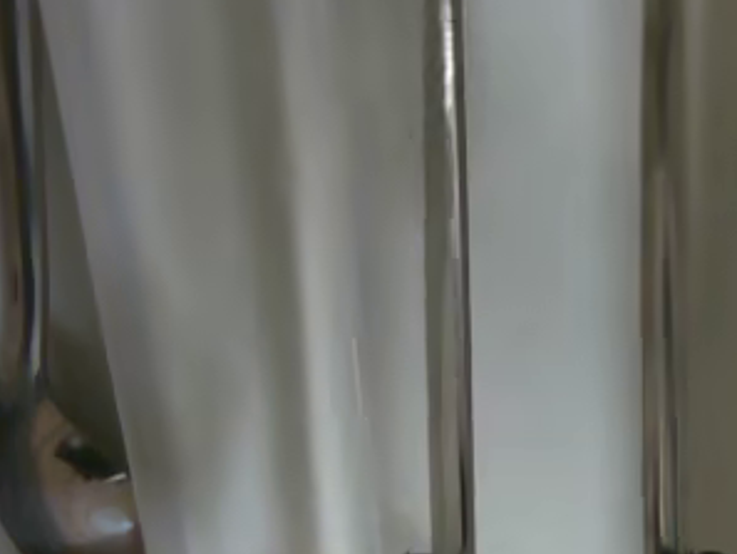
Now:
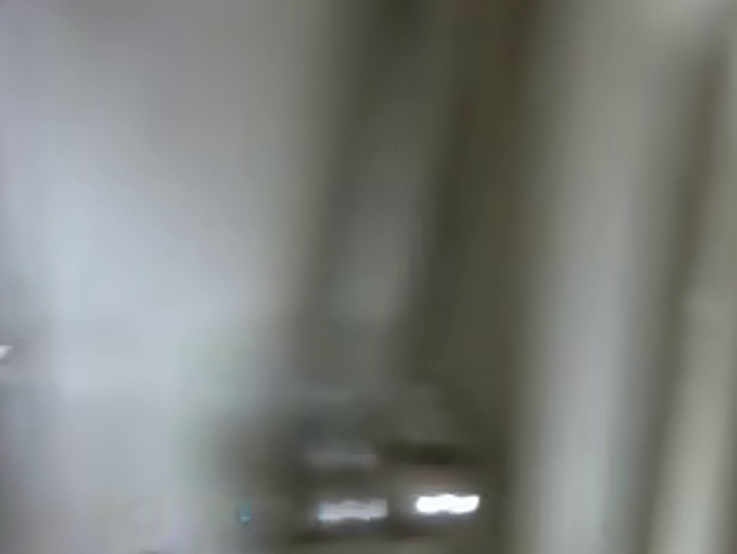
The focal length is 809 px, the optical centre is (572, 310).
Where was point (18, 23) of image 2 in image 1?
out of view
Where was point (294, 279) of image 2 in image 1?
out of view
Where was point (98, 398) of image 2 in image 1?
out of view
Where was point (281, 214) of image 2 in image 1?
out of view
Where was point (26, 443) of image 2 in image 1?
out of view
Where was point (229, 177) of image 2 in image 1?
out of view
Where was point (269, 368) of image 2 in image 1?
out of view
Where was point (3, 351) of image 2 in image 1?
out of view
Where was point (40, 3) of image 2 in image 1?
out of view
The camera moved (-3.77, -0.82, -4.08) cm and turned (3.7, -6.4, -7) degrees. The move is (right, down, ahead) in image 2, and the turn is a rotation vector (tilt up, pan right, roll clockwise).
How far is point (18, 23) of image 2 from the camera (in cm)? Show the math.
Same point in image 1: out of view, so can't triangulate
Depth by eye: about 17.5 cm
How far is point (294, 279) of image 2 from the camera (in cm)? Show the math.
Same point in image 1: out of view, so can't triangulate
Depth by eye: about 18.6 cm
